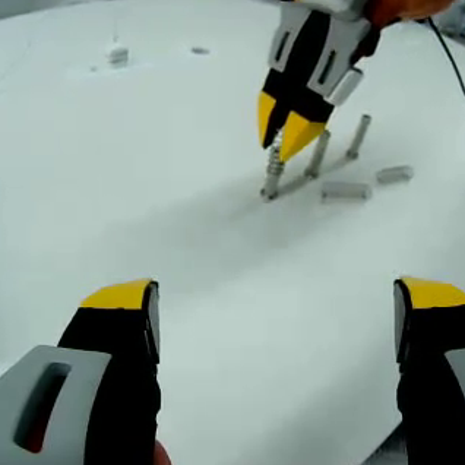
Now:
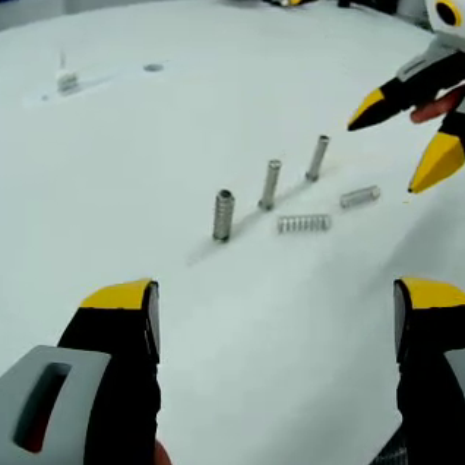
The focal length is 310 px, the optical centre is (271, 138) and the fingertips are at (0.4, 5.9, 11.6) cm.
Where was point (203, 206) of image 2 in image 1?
[250, 167]
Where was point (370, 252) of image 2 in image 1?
[402, 228]
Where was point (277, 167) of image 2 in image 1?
[327, 136]
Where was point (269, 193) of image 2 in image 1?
[316, 162]
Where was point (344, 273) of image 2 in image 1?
[377, 246]
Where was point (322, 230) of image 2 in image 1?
[362, 199]
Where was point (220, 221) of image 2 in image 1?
[269, 178]
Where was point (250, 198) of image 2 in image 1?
[297, 166]
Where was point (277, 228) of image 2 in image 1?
[320, 194]
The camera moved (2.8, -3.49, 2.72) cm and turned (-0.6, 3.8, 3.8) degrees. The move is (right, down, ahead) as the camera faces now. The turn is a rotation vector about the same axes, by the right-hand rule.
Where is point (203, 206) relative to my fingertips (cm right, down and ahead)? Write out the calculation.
Match in image 1: (250, 167)
Lens distortion: too large to triangulate
Depth by eye ≈ 29.8 cm
Right of the camera ≈ -6.7 cm
Down from the camera ≈ 6.8 cm
From the fingertips = (right, down, depth) - fingertips = (-6.7, 6.8, 29.8) - (0.4, 5.9, 11.6) = (-7.1, 0.9, 18.2) cm
Between the fingers? no
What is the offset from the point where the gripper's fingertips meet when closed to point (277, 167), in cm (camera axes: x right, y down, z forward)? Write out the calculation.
Match in image 1: (327, 136)
Lens distortion: small
Corrected for the turn = (327, 136) rotated by (0.6, -3.8, -3.8) degrees = (306, 130)
Disparity in y = 130 - 167 = -37 px
Pixels from centre = 130 - 138 = -8 px
Depth = (focal length × move down - pixels from centre × move ahead) / disparity = (310 × (-3.49) - (-8) × 2.72) / (-37) = (-1081.9 - (-21.76)) / (-37) = -1060.14 / (-37) = 28.7 cm
Right of the camera = (x - centre x) × depth / focal length = (277 - 271) × 28.7 / 310 = 0.6 cm
Down from the camera = (y - centre y) × depth / focal length = (167 - 138) × 28.7 / 310 = 2.7 cm
From the fingertips = (right, down, depth) - fingertips = (0.6, 2.7, 28.7) - (0.4, 5.9, 11.6) = (0.2, -3.2, 17.1) cm
Between the fingers? no
